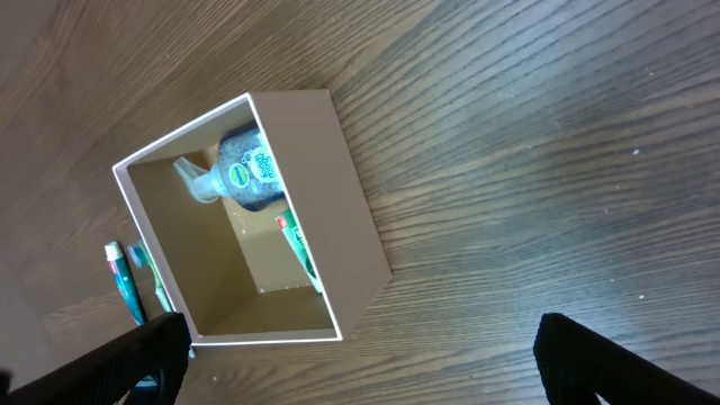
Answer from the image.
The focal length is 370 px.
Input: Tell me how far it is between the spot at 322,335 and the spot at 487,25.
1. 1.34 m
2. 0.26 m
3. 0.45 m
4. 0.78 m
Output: 2
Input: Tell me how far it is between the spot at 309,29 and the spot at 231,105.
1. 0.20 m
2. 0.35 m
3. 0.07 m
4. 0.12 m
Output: 4
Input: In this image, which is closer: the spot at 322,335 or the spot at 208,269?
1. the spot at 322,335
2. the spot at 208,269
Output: 1
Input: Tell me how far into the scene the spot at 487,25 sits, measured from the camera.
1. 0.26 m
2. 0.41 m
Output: 1
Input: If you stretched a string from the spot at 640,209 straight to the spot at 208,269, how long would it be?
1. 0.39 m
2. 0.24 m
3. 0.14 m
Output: 1
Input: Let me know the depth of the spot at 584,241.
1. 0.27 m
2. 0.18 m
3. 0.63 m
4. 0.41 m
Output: 1
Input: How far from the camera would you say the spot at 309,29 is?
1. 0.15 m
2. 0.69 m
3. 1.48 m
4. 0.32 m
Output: 4
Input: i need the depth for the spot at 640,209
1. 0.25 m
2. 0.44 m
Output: 1
